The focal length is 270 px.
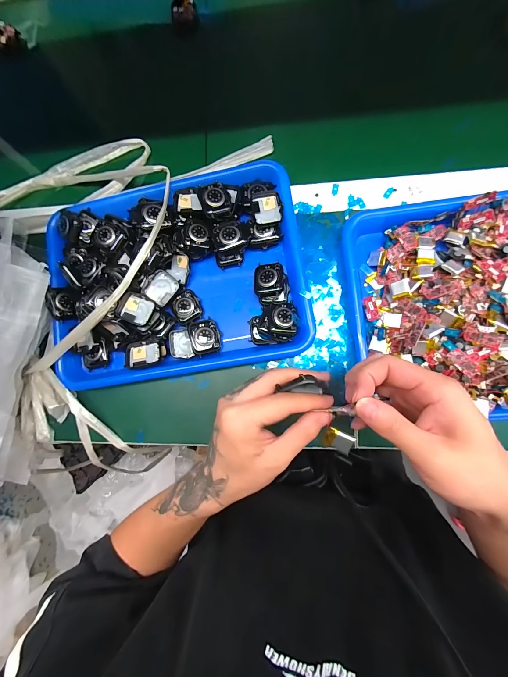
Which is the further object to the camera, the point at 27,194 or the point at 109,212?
the point at 27,194

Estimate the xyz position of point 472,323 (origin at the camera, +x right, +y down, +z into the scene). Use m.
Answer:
(0.228, -0.016, 0.280)

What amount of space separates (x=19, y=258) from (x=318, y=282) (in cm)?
36.4

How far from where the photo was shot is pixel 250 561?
262 millimetres

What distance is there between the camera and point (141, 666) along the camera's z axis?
18.9 centimetres

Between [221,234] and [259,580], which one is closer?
[259,580]

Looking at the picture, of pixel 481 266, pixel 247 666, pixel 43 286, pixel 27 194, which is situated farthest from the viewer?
pixel 27 194

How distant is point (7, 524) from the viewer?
1069 mm

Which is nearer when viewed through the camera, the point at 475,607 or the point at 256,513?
the point at 475,607

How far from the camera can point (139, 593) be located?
9.95 inches

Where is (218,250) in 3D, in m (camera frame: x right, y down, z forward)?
(-0.044, -0.110, 0.332)

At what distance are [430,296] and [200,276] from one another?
0.275 m

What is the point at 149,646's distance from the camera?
20.1cm

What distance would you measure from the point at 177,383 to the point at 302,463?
22.2 cm

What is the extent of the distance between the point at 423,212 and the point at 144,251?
33.3cm

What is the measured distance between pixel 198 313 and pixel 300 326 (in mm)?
131

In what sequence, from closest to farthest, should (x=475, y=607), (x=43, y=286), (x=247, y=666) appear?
(x=247, y=666)
(x=475, y=607)
(x=43, y=286)

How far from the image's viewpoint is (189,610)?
0.726ft

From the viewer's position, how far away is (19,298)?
318mm

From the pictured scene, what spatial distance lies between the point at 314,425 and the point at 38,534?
4.779 ft

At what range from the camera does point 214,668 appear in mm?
181

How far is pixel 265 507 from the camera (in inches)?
13.07

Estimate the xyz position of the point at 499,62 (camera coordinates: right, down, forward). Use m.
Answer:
(0.712, -0.798, 0.775)
